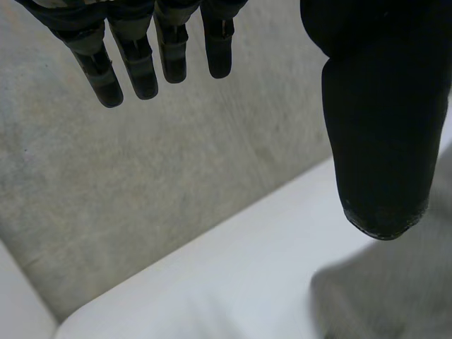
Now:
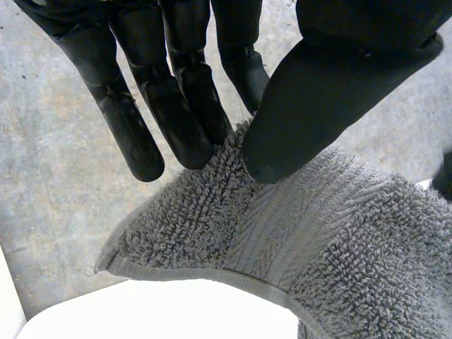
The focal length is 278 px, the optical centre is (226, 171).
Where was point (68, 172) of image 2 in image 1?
[62, 176]
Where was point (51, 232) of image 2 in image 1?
[60, 237]
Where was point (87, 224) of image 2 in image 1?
[93, 222]
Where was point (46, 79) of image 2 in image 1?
[16, 89]
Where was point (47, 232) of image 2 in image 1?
[56, 239]
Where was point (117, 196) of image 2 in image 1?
[115, 189]
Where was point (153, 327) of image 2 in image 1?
[179, 295]
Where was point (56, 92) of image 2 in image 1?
[30, 100]
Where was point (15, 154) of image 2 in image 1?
[6, 170]
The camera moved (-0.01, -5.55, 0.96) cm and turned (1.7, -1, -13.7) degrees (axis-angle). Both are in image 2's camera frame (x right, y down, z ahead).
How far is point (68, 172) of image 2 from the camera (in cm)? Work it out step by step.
In image 1: (62, 176)
Lens distortion: small
Corrected for the turn = (62, 176) rotated by (-1.7, 1, 13.7) degrees = (71, 146)
Shift in y = 146 − 172 = -26 px
Pixels from centre = 146 − 171 = -25 px
Depth = (focal length × move down − pixels from centre × move ahead) ÷ shift = (278 × (-5.55) − (-25) × 0.96) ÷ (-26) = (-1542.9 − (-24)) ÷ (-26) = -1518.9 ÷ (-26) = 58.4 cm
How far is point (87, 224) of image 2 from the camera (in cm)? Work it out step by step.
In image 1: (93, 222)
Lens distortion: small
Corrected for the turn = (93, 222) rotated by (-1.7, 1, 13.7) degrees = (89, 198)
Shift in y = 198 − 224 = -26 px
Pixels from centre = 198 − 171 = 27 px
Depth = (focal length × move down − pixels from centre × move ahead) ÷ shift = (278 × (-5.55) − 27 × 0.96) ÷ (-26) = (-1542.9 − 25.92) ÷ (-26) = -1568.82 ÷ (-26) = 60.3 cm
